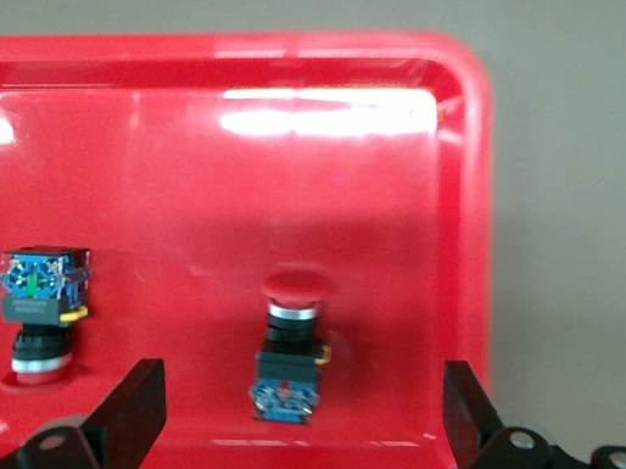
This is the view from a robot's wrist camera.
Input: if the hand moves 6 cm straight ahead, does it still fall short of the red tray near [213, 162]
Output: Yes.
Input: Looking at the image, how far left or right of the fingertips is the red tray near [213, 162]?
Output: Left by 62 mm.
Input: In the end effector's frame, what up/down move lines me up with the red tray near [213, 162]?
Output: Up by 69 mm.
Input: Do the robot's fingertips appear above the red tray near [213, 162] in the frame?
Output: No.
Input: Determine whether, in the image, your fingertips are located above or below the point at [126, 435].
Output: Above.
